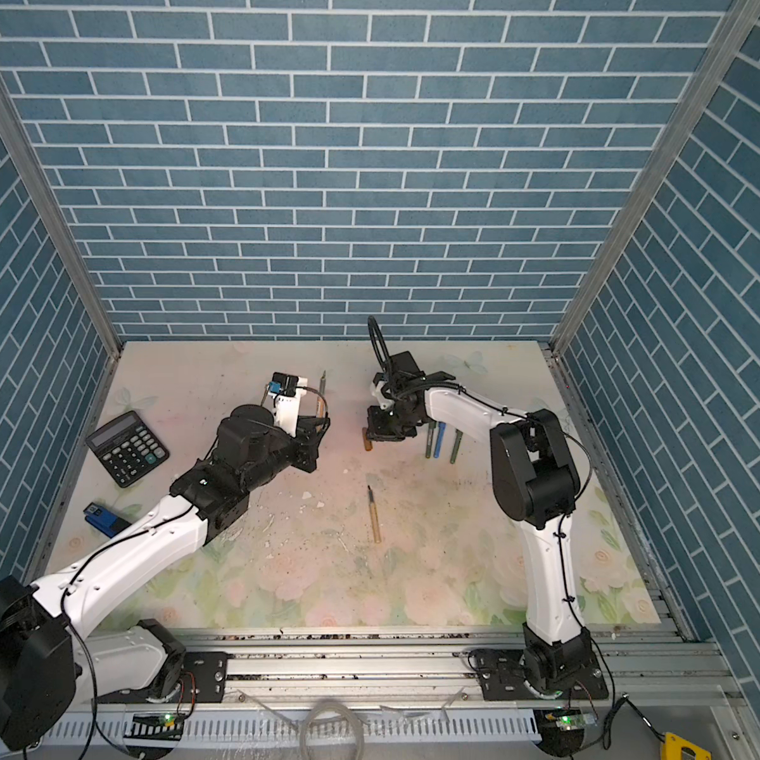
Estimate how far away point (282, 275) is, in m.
1.101
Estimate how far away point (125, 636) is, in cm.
60.2
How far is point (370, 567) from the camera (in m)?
0.870
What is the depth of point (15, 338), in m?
0.867
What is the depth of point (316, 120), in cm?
84.2
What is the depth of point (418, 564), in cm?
87.5
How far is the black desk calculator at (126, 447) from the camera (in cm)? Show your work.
Endpoints: (103, 465), (150, 429)
Real span ≈ 12.1 cm
Span in the image = sqrt((150 - 103)^2 + (465 - 429)^2) = 59 px
Focal length ≈ 470 px
Distance = focal length * real span / span in the image = 470 * 12.1 / 59 = 96.4 cm
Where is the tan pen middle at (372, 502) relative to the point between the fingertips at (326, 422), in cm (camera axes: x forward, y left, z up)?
17.2, -9.5, -17.6
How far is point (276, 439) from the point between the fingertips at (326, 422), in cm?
12.5
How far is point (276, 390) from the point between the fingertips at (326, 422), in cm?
14.5
